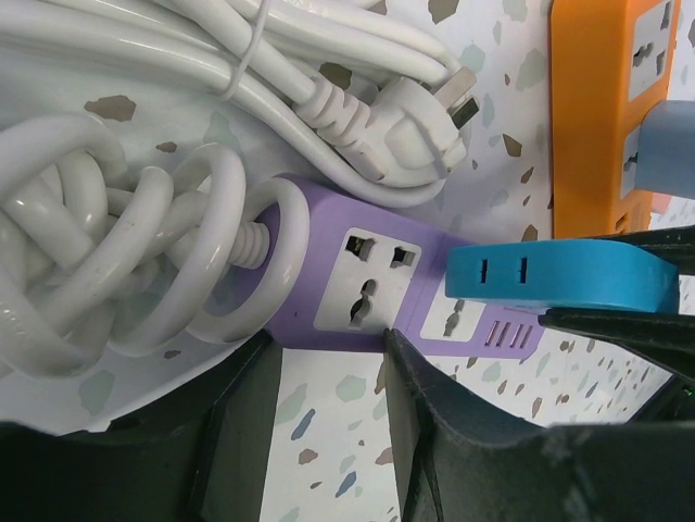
Measured only along the gripper's pointing direction, how far away from the fingertips is the white plug seen at <402, 141>?
About 2.8 cm, forward only.

Measured only along the gripper's pointing direction, how far away from the fingertips is the purple power strip seen at <507, 334>?
About 2.6 cm, forward only.

Measured only along the gripper's pointing direction, how far away from the fingertips is the orange power strip seen at <611, 46>?
About 9.6 cm, forward only.

Euclidean distance, fingertips → the blue plug seen at <566, 272>?
Approximately 7.8 cm.

Which side would I find the orange power strip seen at <611, 46> on relative to my fingers, left or right?
For the orange power strip seen at <611, 46>, it's right.

How far to the side of the end effector does the purple power strip seen at <507, 334> lie?
Best guess: 8.0 cm to the right.

